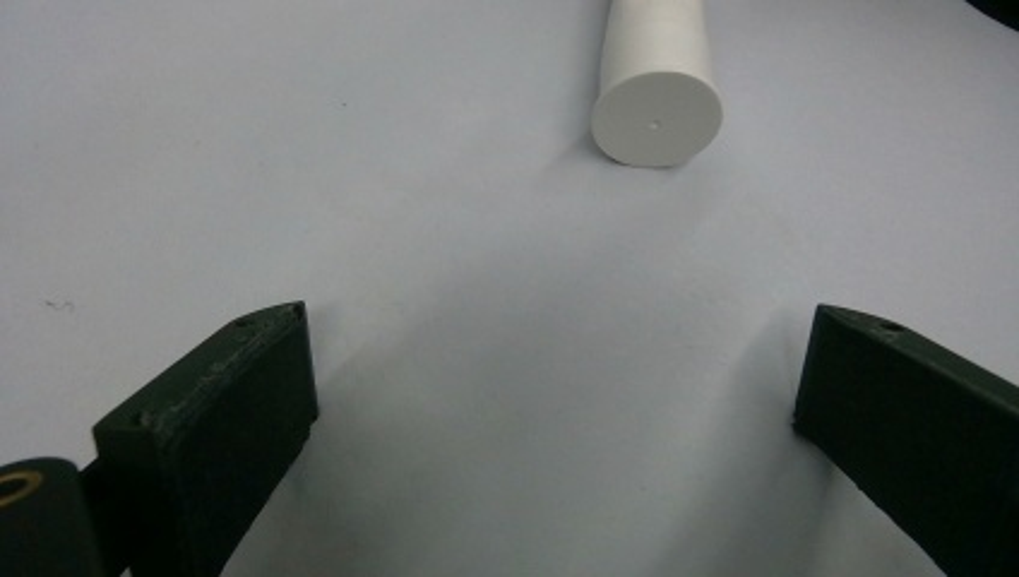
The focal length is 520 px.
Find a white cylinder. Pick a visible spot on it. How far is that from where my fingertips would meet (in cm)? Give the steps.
Where the fingertips would meet: pixel (554, 323), depth ≈ 11.4 cm
White cylinder: pixel (657, 116), depth ≈ 11.0 cm
Ahead = object depth - fingertip depth = 11.0 - 11.4 = -0.4 cm
Right of the fingertips ≈ 2.1 cm
Down from the fingertips ≈ -4.4 cm
Total distance = √(ahead² + right² + down²) = √((-0.4)² + 2.1² + (-4.4)²) = 4.9 cm
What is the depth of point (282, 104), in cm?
13.5
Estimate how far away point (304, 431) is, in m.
0.090
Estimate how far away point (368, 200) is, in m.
0.122
